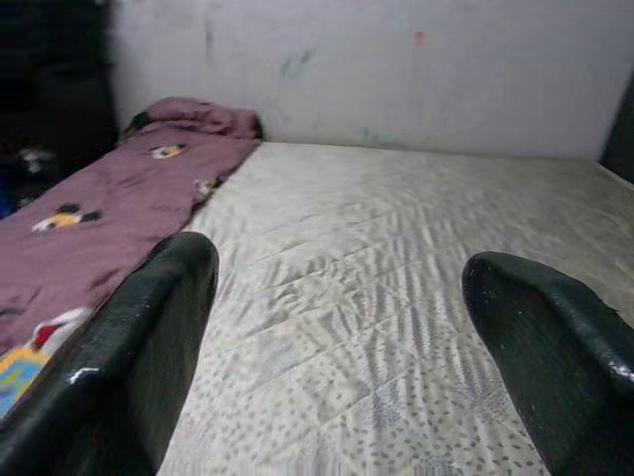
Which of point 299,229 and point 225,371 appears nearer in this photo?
point 225,371

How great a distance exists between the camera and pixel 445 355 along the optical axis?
617mm

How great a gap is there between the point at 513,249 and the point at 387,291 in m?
0.352

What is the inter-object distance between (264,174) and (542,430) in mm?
1211

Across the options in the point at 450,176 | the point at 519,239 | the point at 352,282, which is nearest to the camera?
the point at 352,282

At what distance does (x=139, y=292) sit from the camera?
6.9 centimetres

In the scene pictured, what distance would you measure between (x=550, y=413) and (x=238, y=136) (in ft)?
4.754

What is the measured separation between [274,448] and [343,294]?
1.041 ft

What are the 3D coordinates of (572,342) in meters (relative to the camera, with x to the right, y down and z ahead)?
(0.040, 0.017, 0.064)

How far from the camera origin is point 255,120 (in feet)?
4.749

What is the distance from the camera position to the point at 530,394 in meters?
0.077

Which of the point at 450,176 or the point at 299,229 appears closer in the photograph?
the point at 299,229

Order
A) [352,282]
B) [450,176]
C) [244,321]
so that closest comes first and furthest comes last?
[244,321], [352,282], [450,176]

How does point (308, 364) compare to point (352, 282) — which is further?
point (352, 282)

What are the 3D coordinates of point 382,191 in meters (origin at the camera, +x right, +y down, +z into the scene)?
(0.180, -0.133, 1.149)

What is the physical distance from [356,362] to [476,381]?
0.175 metres

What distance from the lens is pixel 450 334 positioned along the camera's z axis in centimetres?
65.6

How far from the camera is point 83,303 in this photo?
675 millimetres

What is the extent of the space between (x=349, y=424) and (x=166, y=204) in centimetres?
71.1

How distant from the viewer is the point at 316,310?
2.297ft

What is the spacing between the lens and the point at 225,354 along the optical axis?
24.07 inches

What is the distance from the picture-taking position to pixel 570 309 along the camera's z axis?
0.217 ft

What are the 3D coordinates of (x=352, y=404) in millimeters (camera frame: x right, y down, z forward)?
(43, 222, 537)
